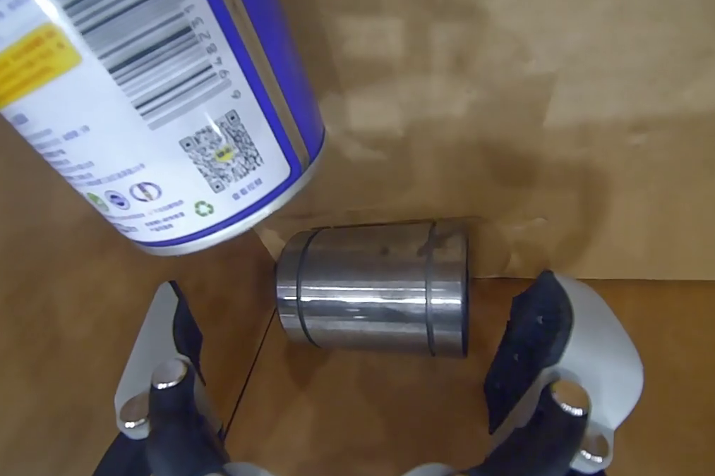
For the shiny metal cylinder, the width is 50 mm.
The physical length of the shiny metal cylinder comes to roughly 75 mm.
The spray can sits 51 mm from the camera.
The z-distance from the camera to the shiny metal cylinder is 125 mm.
